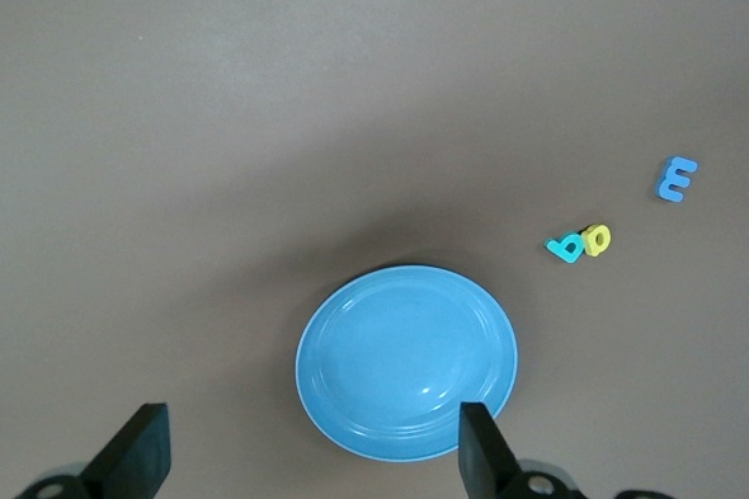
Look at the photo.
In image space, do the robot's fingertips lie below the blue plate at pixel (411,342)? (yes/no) yes
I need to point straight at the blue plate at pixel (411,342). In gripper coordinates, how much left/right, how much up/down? right by 6.9 cm, down by 6.7 cm
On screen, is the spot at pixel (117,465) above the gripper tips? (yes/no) no
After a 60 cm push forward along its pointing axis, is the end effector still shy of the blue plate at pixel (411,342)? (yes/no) no
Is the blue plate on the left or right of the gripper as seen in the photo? right
